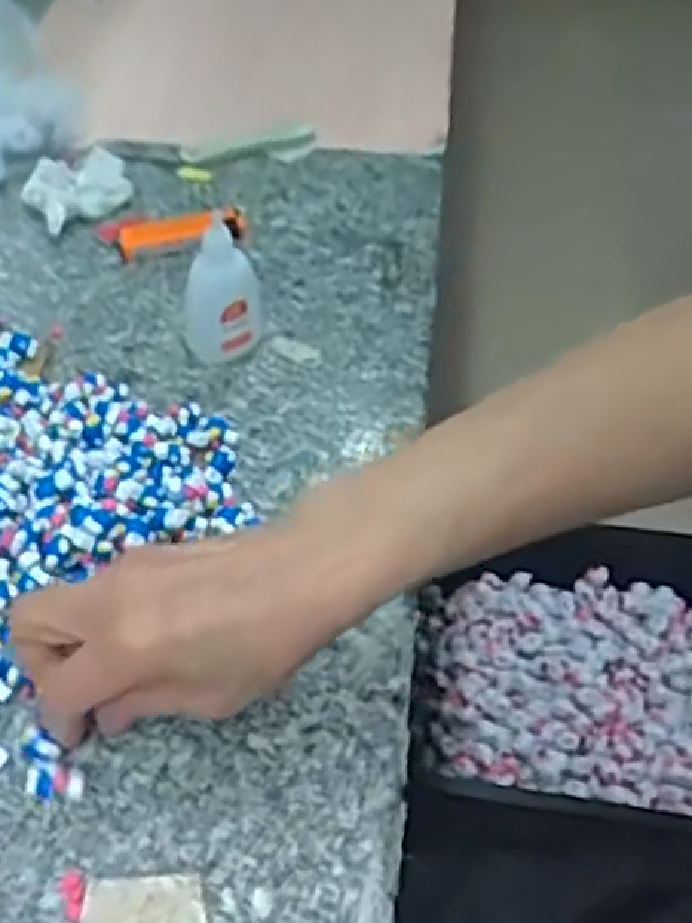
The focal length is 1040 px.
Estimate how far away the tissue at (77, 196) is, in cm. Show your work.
Edges: (23, 203), (124, 163)
True size ~ 7.5 cm
Size in the image = sqrt((124 - 23)**2 + (203 - 163)**2) = 109 px
Distance = focal length * true size / size in the image = 1040 * 7.5 / 109 = 71.6 cm
